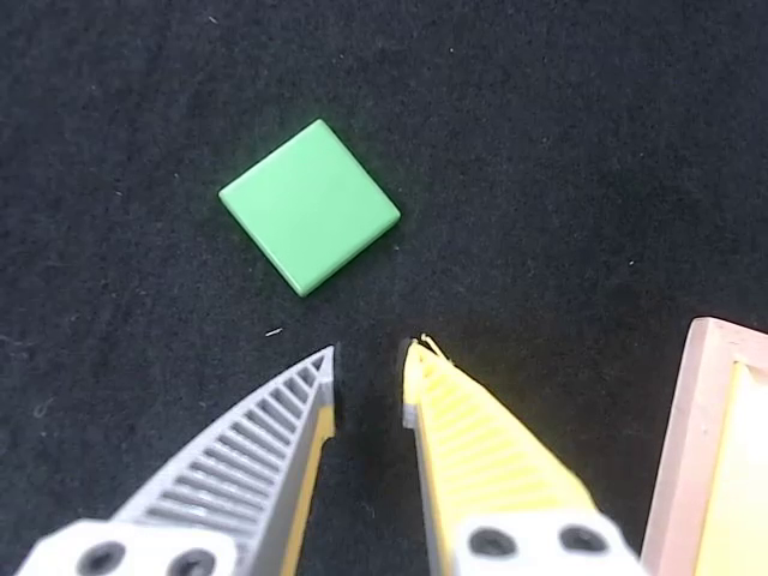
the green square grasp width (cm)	3.4
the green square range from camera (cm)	14.0
